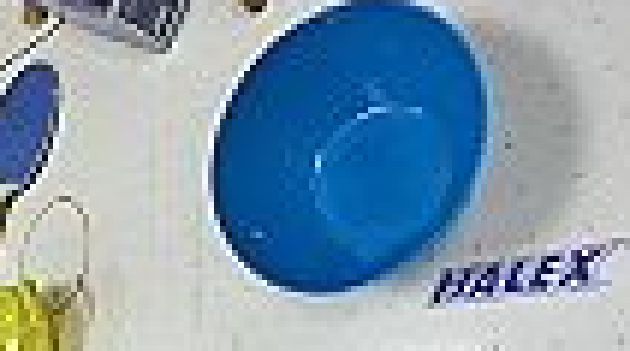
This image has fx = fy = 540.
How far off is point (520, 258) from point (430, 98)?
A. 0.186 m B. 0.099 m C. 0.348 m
B
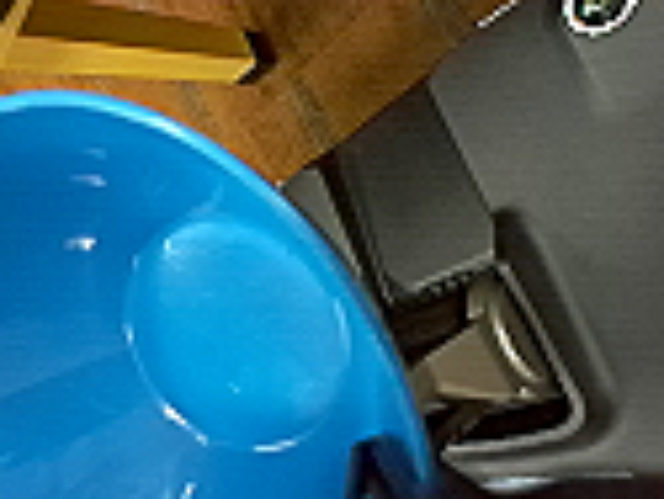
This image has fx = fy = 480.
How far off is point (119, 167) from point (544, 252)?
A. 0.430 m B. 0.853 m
A
